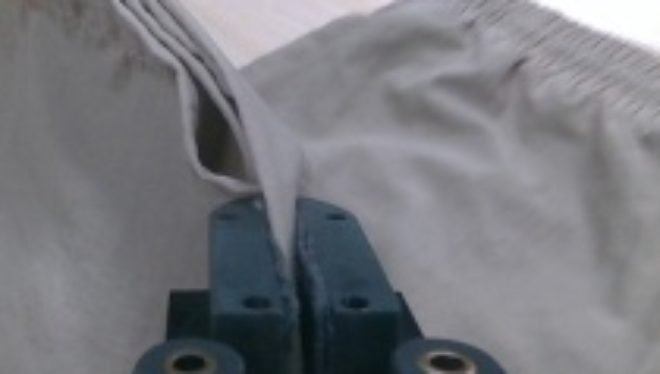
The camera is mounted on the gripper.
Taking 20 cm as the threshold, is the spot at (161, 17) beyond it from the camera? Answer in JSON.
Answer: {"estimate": false}
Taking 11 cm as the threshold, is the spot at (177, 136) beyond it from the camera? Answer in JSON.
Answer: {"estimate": true}
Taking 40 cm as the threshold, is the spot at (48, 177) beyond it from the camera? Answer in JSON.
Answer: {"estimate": false}
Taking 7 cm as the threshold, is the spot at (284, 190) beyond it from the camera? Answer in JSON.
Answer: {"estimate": true}
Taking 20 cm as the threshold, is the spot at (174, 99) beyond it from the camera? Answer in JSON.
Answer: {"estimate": false}
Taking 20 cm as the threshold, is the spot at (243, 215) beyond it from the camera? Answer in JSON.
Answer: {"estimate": false}
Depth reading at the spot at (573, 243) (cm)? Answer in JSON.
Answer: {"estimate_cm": 28.6}
